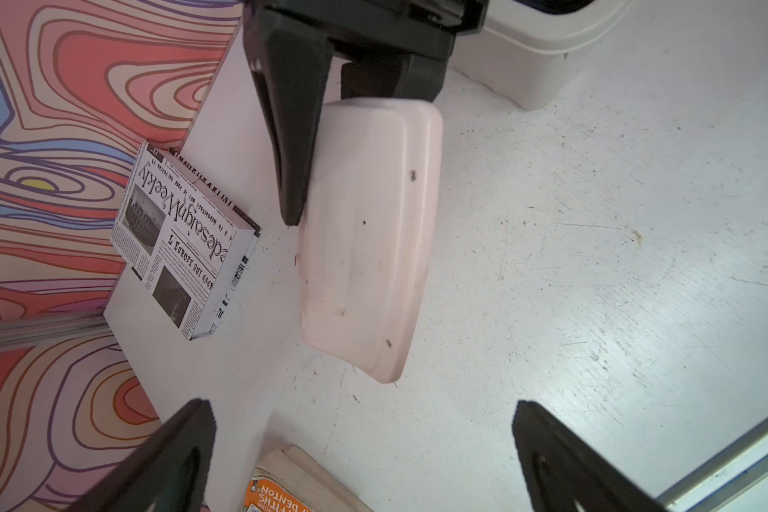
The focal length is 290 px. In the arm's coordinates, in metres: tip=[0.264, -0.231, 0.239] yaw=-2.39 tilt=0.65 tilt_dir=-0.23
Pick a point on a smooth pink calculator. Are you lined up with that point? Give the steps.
Smooth pink calculator: at (364, 241)
Where the gripper would land if lowered vertically: (462, 317)
Gap right in the picture: about -0.013 m
Gap up in the picture: about 0.056 m
Picture right, in the arm's axes = (cos(yaw), sin(yaw)) = (cos(-2.39), sin(-2.39)) = (-0.731, -0.683)
Picture up, in the arm's axes = (-sin(yaw), cos(yaw)) = (0.683, -0.731)
Move = gap right * picture right + gap up * picture up = -0.013 * (-0.731, -0.683) + 0.056 * (0.683, -0.731) = (0.048, -0.032) m
Target = tip + move = (0.264, -0.231) + (0.048, -0.032) = (0.312, -0.263) m
Length of the move = sqrt(0.048^2 + (-0.032)^2) = 0.058 m
Lined up (within 0.02 m)? 0.058 >= 0.02, so no
